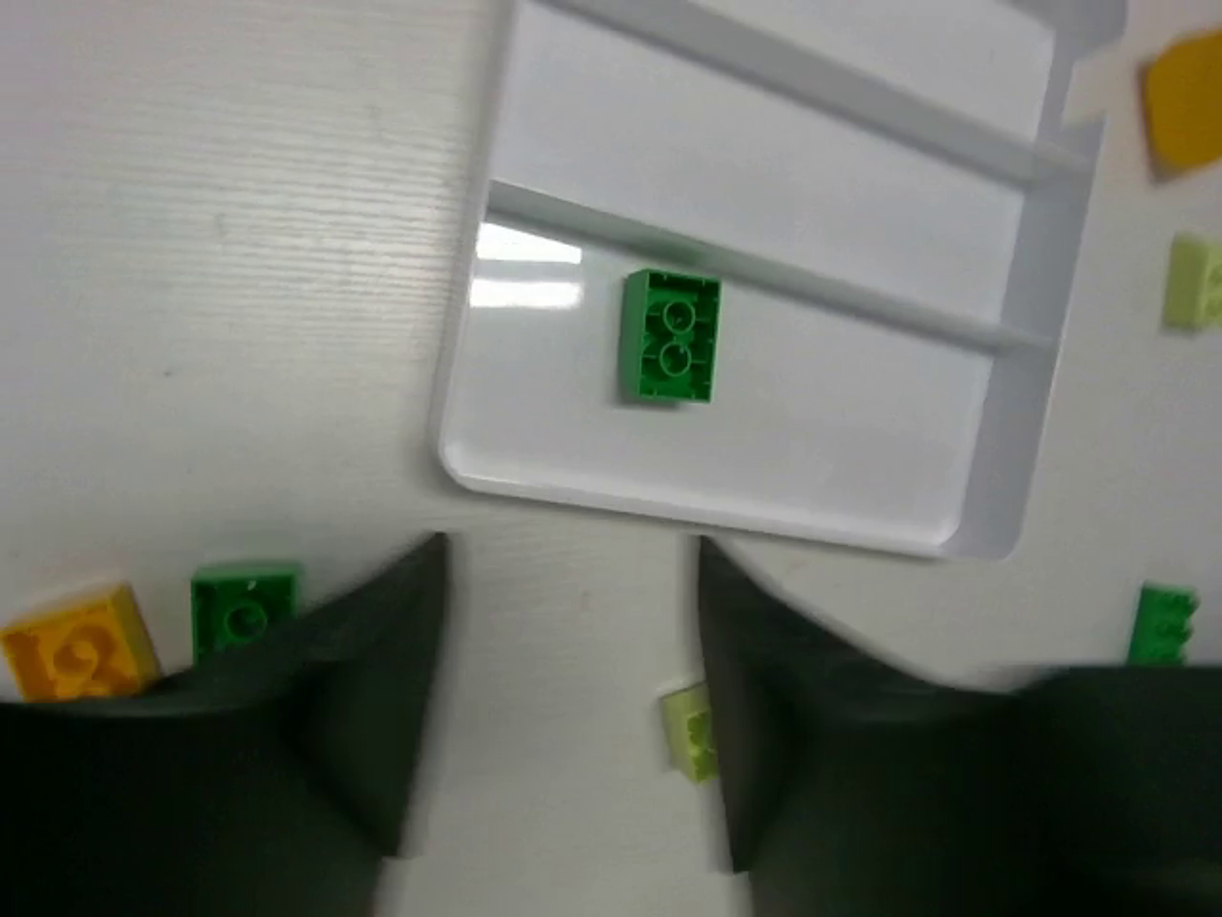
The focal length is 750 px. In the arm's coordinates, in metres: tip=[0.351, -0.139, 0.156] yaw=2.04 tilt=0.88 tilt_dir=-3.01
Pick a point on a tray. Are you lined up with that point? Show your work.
Tray: at (871, 167)
Going straight down, the gripper lands at: (445, 487)
Offset right in the picture ≈ 0.185 m
Offset up in the picture ≈ 0.136 m
Picture right, in the arm's axes = (cos(yaw), sin(yaw)) = (cos(2.04), sin(2.04)) = (-0.452, 0.892)
Picture up, in the arm's axes = (-sin(yaw), cos(yaw)) = (-0.892, -0.452)
Move = offset right · picture right + offset up · picture up = 0.185 · (-0.452, 0.892) + 0.136 · (-0.892, -0.452) = (-0.205, 0.104) m
Target = tip + move = (0.351, -0.139) + (-0.205, 0.104) = (0.146, -0.035) m
Distance to move = √((-0.205)² + 0.104²) = 0.230 m
Lined up (within 0.02 m)? 0.230 ≥ 0.02, so no
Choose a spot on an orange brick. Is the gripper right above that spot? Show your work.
Orange brick: at (86, 648)
Going straight down, the gripper lands at: (445, 487)
Offset right in the picture ≈ -0.115 m
Offset up in the picture ≈ -0.045 m
Picture right, in the arm's axes = (cos(yaw), sin(yaw)) = (cos(2.04), sin(2.04)) = (-0.452, 0.892)
Picture up, in the arm's axes = (-sin(yaw), cos(yaw)) = (-0.892, -0.452)
Move = offset right · picture right + offset up · picture up = -0.115 · (-0.452, 0.892) + (-0.045) · (-0.892, -0.452) = (0.092, -0.082) m
Target = tip + move = (0.351, -0.139) + (0.092, -0.082) = (0.443, -0.221) m
Distance to move = √(0.092² + (-0.082)²) = 0.123 m
Lined up (within 0.02 m)? 0.123 ≥ 0.02, so no
